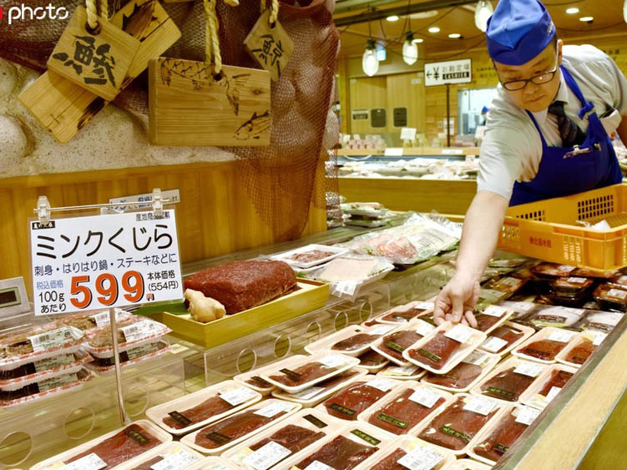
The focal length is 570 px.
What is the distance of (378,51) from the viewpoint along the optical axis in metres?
10.4

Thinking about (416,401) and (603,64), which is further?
(603,64)

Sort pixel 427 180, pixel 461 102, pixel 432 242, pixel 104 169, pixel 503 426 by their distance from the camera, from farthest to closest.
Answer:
pixel 461 102 → pixel 427 180 → pixel 432 242 → pixel 104 169 → pixel 503 426

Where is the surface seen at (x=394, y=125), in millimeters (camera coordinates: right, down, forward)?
(2036, -2748, 14210)

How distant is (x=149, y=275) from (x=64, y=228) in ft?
0.63

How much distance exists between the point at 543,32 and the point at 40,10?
1640mm

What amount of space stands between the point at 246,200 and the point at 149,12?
3.21ft

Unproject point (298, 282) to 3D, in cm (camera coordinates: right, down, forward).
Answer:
(-5, 17, 203)

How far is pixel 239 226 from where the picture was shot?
2.68 meters

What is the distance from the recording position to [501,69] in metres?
2.01

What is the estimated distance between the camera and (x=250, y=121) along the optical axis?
7.53ft

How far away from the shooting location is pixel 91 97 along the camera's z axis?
1.90m

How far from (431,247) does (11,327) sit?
1.65m

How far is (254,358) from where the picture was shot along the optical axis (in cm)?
169

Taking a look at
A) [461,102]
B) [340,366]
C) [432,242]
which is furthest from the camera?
[461,102]

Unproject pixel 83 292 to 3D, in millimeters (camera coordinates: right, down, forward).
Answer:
(-467, 117, 1169)

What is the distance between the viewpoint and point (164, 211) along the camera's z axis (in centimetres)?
123

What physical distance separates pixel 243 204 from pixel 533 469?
76.7 inches

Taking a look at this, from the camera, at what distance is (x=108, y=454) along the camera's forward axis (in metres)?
1.23

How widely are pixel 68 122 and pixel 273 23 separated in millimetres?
935

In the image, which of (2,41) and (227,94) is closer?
(2,41)

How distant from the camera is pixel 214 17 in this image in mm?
2045

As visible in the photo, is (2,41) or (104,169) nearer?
(2,41)
